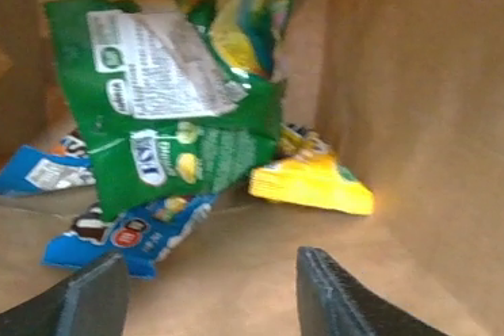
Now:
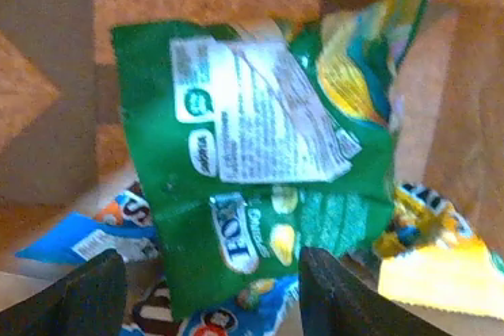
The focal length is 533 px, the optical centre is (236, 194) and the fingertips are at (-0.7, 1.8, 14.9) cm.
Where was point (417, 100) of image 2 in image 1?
[303, 61]
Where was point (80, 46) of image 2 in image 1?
[28, 24]
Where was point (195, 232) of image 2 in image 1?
[119, 160]
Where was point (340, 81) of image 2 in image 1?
[230, 44]
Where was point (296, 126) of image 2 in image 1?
[187, 75]
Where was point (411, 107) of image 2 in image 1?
[298, 66]
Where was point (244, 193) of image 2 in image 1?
[156, 129]
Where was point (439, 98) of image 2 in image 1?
[321, 58]
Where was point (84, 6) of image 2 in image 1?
out of view
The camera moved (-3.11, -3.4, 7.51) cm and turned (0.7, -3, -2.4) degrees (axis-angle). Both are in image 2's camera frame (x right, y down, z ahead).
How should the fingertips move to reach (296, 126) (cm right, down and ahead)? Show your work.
Same point in image 1: (187, 75)
Lens distortion: small
With the camera's turn undone = (187, 75) rotated by (-0.7, 3, 2.4) degrees = (220, 81)
Parallax in x = 220 − 296 = -76 px
Pixels from centre = 220 − 236 = -16 px
Depth = (focal length × move right − pixels from centre × move ahead) ÷ parallax = (533 × (-3.11) − (-16) × 7.51) ÷ (-76) = (-1657.63 − (-120.16)) ÷ (-76) = -1537.47 ÷ (-76) = 20.2 cm
Right of the camera = (x − centre x) × depth ÷ focal length = (296 − 236) × 20.2 ÷ 533 = 2.3 cm
Down from the camera = (y − centre y) × depth ÷ focal length = (126 − 194) × 20.2 ÷ 533 = -2.6 cm
Offset = (right, down, depth) − fingertips = (2.3, -2.6, 20.2) − (-0.7, 1.8, 14.9) = (3.0, -4.4, 5.3) cm
Between the fingers? no
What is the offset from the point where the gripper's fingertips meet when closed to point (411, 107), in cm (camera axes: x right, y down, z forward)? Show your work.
Same point in image 1: (298, 66)
Lens distortion: small
With the camera's turn undone = (298, 66) rotated by (-0.7, 3, 2.4) degrees = (331, 75)
Parallax in x = 331 − 411 = -80 px
Pixels from centre = 331 − 236 = 95 px
Depth = (focal length × move right − pixels from centre × move ahead) ÷ parallax = (533 × (-3.11) − 95 × 7.51) ÷ (-80) = (-1657.63 − 713.45) ÷ (-80) = -2371.08 ÷ (-80) = 29.6 cm
Right of the camera = (x − centre x) × depth ÷ focal length = (411 − 236) × 29.6 ÷ 533 = 9.7 cm
Down from the camera = (y − centre y) × depth ÷ focal length = (107 − 194) × 29.6 ÷ 533 = -4.8 cm
Offset = (right, down, depth) − fingertips = (9.7, -4.8, 29.6) − (-0.7, 1.8, 14.9) = (10.4, -6.6, 14.7) cm
Between the fingers? no
